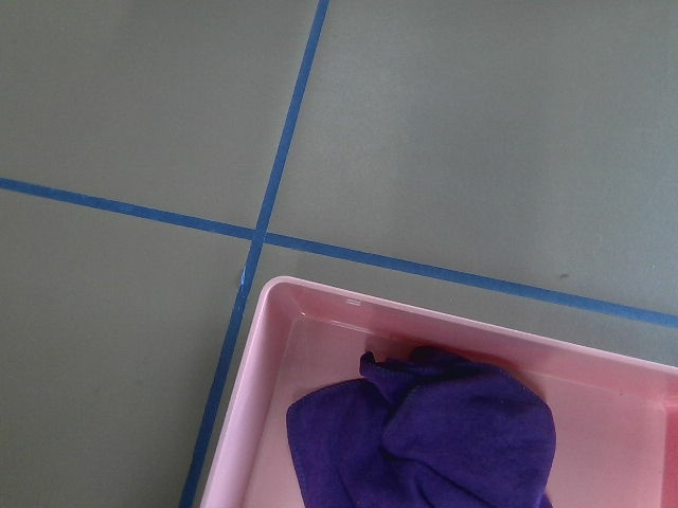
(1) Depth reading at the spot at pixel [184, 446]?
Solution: around 381 mm
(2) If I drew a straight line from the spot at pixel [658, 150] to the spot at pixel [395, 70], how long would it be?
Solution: around 249 mm
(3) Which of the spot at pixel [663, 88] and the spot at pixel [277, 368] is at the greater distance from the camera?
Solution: the spot at pixel [663, 88]
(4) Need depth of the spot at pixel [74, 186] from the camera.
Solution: around 438 mm
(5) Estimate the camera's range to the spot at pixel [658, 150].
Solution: around 440 mm
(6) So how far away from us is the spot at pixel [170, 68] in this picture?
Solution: around 468 mm
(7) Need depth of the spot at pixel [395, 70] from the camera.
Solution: around 464 mm
